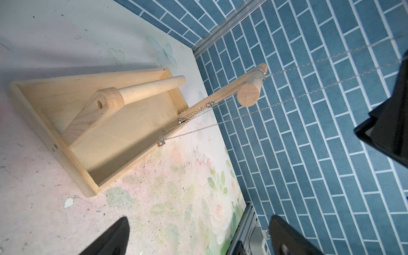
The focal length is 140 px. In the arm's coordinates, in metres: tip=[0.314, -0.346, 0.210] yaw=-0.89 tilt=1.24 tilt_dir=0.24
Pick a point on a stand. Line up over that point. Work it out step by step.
Stand: at (50, 141)
Where the gripper would land: (87, 225)
Gap right in the image ~ -0.077 m
Gap up in the image ~ 0.081 m
Image right, in the arm's axes = (cos(yaw), sin(yaw)) = (cos(-0.89), sin(-0.89)) = (0.629, -0.777)
Image up, in the arm's axes = (-sin(yaw), cos(yaw)) = (0.777, 0.629)
Move = gap right * image right + gap up * image up = -0.077 * (0.629, -0.777) + 0.081 * (0.777, 0.629) = (0.015, 0.111) m
Target = tip + move = (0.314, -0.346) + (0.015, 0.111) = (0.329, -0.235) m
Distance to move = sqrt(0.015**2 + 0.111**2) = 0.112 m
Already lined up (within 0.02 m)? 0.112 >= 0.02, so no
